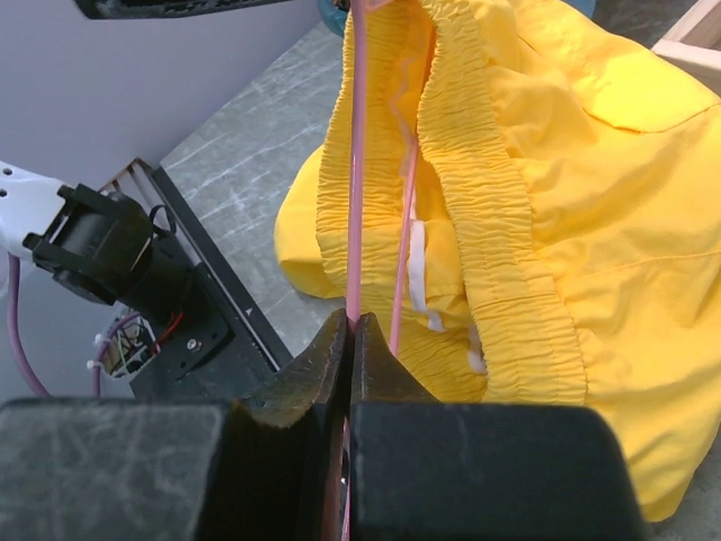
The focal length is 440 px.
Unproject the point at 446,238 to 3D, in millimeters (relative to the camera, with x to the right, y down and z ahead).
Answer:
(39, -15, 223)

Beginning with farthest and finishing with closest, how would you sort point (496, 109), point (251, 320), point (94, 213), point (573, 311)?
point (251, 320)
point (94, 213)
point (496, 109)
point (573, 311)

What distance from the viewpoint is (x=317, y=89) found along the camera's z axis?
0.577 meters

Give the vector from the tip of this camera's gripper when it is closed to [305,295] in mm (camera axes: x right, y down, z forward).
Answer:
(-54, 8, 267)

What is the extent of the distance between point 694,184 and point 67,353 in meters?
0.604

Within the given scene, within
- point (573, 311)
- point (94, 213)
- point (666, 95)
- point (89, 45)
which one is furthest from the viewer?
point (89, 45)

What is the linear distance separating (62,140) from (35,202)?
1.059ft

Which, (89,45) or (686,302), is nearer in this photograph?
(686,302)

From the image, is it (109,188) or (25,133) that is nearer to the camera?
(25,133)

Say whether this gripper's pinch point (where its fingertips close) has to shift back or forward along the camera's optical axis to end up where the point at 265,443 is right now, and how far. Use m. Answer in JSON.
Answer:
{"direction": "back", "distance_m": 0.105}

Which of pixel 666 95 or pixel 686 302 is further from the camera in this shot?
pixel 666 95

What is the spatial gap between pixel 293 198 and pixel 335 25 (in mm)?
235

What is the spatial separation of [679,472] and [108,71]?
707 mm

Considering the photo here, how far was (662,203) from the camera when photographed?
0.738 ft

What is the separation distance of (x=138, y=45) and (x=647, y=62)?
588mm

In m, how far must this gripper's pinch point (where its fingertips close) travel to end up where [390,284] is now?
0.089

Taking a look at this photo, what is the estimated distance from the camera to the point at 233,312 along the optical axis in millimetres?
439

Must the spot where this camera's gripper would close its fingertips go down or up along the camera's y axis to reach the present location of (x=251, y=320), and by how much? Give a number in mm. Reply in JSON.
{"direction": "down", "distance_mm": 32}

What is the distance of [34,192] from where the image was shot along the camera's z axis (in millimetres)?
340

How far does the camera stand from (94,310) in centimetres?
52.6

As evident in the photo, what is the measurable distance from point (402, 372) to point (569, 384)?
0.409 feet

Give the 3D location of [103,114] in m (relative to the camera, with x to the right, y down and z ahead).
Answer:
(-0.366, -0.211, 0.602)

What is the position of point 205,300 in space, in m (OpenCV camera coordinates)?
(-0.168, 0.033, 0.452)

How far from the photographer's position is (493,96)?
23.1cm

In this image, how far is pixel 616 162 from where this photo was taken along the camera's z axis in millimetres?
237

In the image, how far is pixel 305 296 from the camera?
0.415 meters

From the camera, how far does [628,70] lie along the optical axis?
0.913ft
